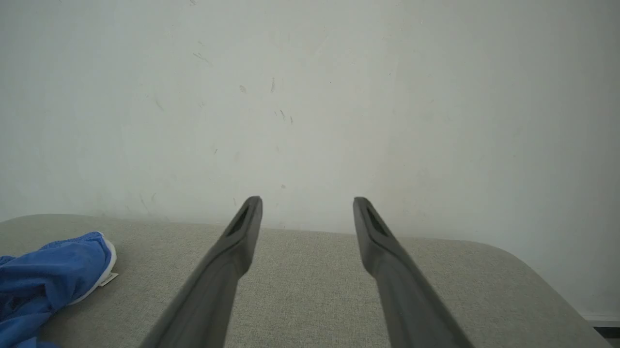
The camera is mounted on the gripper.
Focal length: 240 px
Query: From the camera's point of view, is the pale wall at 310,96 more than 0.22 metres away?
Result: Yes.
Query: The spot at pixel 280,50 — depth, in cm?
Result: 44.4 centimetres.
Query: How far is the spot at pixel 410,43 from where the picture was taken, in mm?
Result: 412 millimetres.
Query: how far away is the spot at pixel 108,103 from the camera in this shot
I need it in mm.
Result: 523 millimetres.
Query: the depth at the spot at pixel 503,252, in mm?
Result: 398 millimetres.
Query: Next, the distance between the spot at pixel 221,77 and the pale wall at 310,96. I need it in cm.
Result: 18.2 centimetres.
